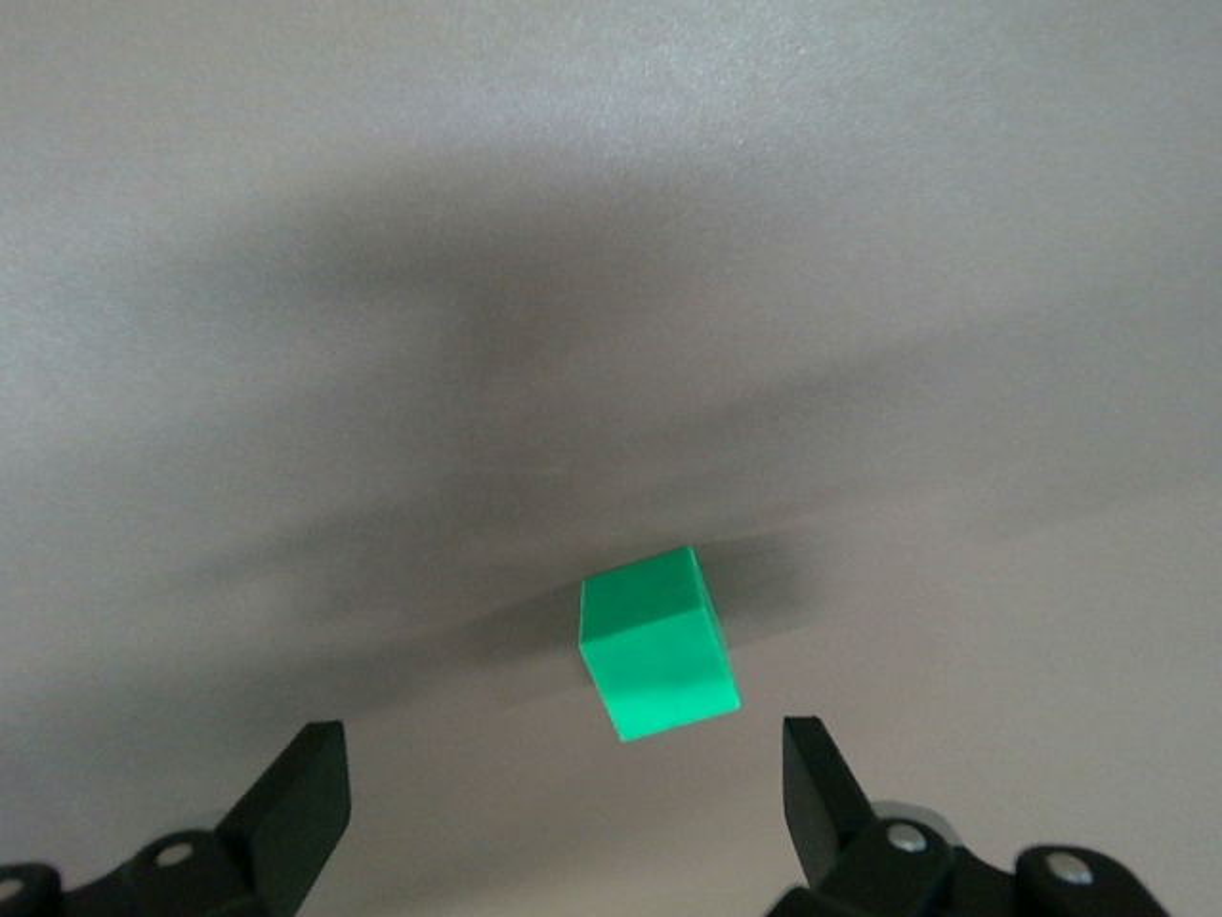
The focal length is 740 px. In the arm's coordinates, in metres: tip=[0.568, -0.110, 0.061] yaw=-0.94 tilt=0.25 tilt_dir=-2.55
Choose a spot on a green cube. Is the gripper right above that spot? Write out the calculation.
Green cube: at (652, 640)
Going straight down, the gripper lands at: (577, 608)
Offset right in the image ≈ 0.021 m
Offset up in the image ≈ -0.002 m
Image right, in the arm's axes = (cos(yaw), sin(yaw)) = (cos(-0.94), sin(-0.94)) = (0.590, -0.808)
Image up, in the arm's axes = (-sin(yaw), cos(yaw)) = (0.808, 0.590)
Move = offset right × image right + offset up × image up = 0.021 × (0.590, -0.808) + (-0.002) × (0.808, 0.590) = (0.011, -0.018) m
Target = tip + move = (0.568, -0.110) + (0.011, -0.018) = (0.579, -0.128) m
Distance to move = √(0.011² + (-0.018)²) = 0.021 m
Lined up (within 0.02 m)? 0.021 ≥ 0.02, so no
